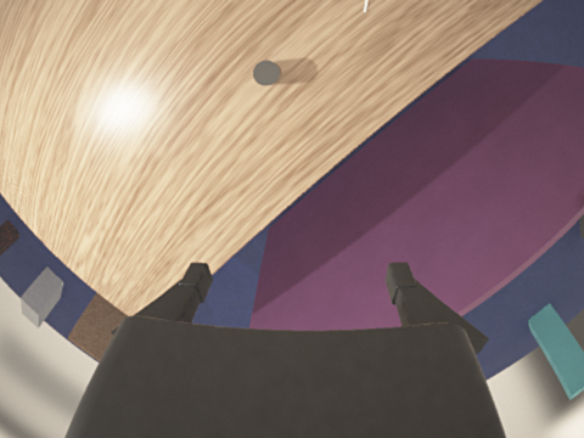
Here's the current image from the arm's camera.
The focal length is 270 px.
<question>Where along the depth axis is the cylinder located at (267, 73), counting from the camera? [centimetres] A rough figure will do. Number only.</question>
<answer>30</answer>
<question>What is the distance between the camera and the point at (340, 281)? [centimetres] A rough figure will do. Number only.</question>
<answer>74</answer>
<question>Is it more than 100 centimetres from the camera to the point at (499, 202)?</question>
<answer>No.</answer>
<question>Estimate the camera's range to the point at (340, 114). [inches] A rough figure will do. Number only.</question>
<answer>14</answer>
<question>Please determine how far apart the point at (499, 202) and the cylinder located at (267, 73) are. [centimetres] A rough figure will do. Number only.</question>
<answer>53</answer>
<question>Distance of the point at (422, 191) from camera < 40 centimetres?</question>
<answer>No.</answer>
